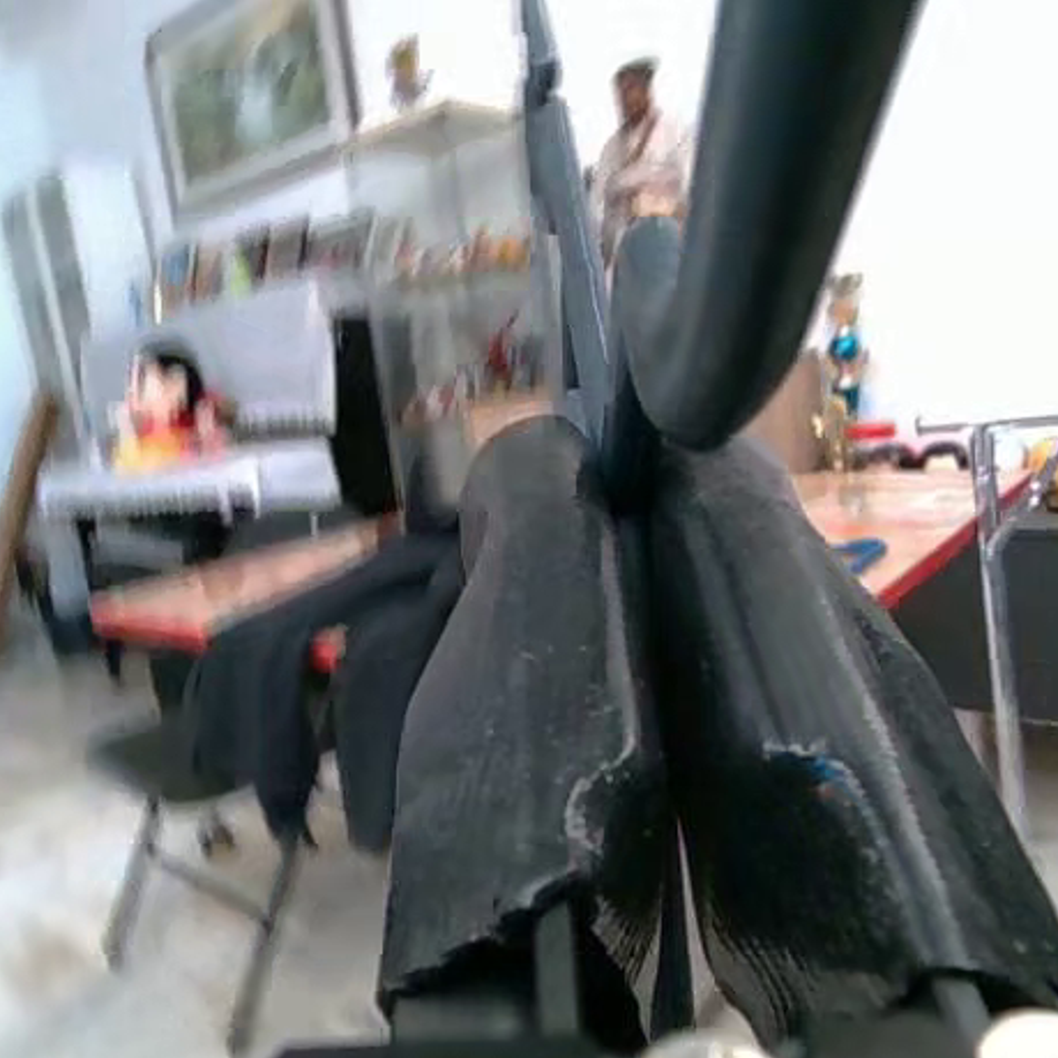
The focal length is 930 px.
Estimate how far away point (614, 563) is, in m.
0.070
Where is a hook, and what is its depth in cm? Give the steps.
Pixel: (773, 203)
Edges: (692, 183), (840, 234)
Size in the image = √((840 − 692)² + (234 − 183)²) = 157 px
Actual size ≈ 1.0 cm
Distance from the camera = focal length × actual size / size in the image = 930 × 1.0 / 157 = 5.9 cm
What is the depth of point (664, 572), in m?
0.071
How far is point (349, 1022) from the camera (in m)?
1.256
